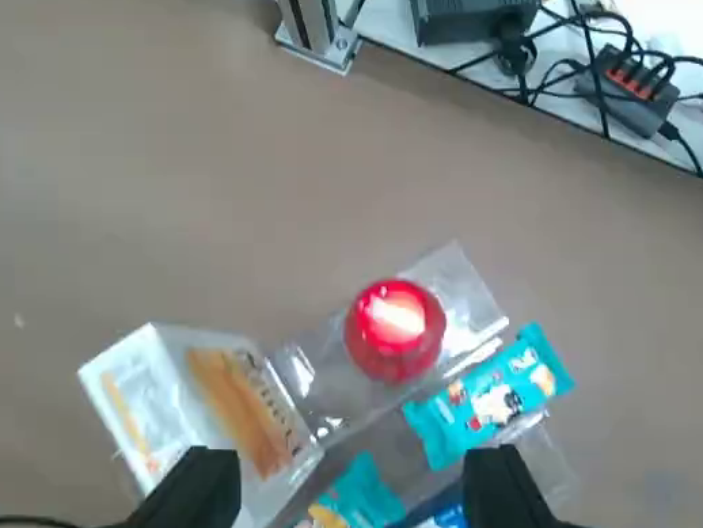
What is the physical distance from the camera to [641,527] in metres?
0.46

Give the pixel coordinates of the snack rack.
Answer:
[392, 409]

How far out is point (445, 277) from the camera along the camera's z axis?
37.1 centimetres

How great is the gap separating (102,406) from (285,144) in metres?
0.39

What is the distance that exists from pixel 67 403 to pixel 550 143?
1.811 ft

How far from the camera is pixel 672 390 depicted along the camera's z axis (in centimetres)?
48.3

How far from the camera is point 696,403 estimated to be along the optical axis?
47.8 centimetres

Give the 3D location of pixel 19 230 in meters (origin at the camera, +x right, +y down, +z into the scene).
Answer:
(-0.340, -0.034, 0.564)

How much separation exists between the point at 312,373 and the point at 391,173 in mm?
250

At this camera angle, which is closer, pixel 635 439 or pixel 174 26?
pixel 635 439

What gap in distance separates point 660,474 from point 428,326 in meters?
0.42

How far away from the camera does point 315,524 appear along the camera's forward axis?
0.37 m

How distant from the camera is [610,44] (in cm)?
54.0

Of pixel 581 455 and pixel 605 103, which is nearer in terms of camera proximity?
pixel 581 455

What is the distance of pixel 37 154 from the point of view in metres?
0.58

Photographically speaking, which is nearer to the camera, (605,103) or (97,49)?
(605,103)

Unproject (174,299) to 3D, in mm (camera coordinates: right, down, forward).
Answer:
(-177, 36, 538)

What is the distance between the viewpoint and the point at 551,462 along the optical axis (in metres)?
0.48
